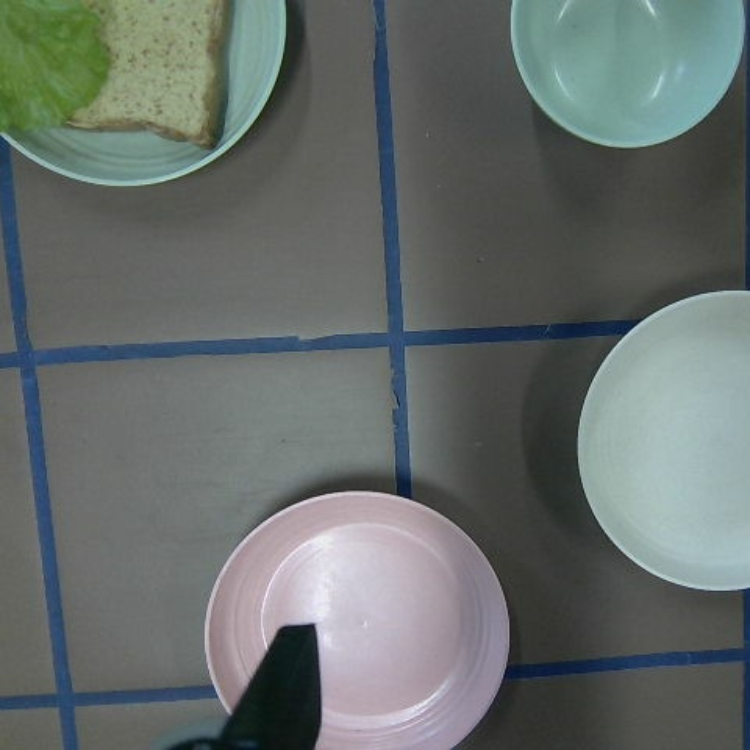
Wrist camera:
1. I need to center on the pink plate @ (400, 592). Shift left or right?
left
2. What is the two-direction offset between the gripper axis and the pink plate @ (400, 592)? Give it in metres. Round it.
left by 0.07 metres, down by 0.13 metres
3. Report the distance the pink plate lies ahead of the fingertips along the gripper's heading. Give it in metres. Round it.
about 0.34 metres
